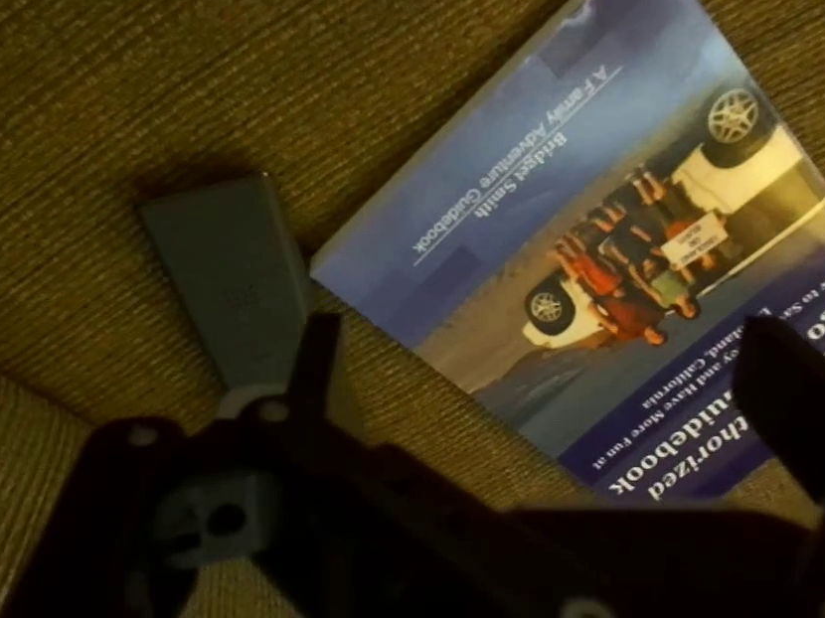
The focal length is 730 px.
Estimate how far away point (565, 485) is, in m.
0.334
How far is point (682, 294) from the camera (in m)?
0.286
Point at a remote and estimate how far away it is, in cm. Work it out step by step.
Location: (227, 265)
Opposite edges: (186, 310), (305, 264)
Apparent size = √((305 − 186)² + (310 − 264)²) = 128 px
Real size ≈ 4.3 cm
Distance = focal length × real size / apparent size = 730 × 4.3 / 128 = 24.5 cm
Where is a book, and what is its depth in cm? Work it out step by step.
Location: (553, 231)
Opposite edges: (500, 418), (790, 129)
Apparent size = √((790 − 500)² + (418 − 129)²) = 409 px
Real size ≈ 15.3 cm
Distance = focal length × real size / apparent size = 730 × 15.3 / 409 = 27.3 cm
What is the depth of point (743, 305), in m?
0.294
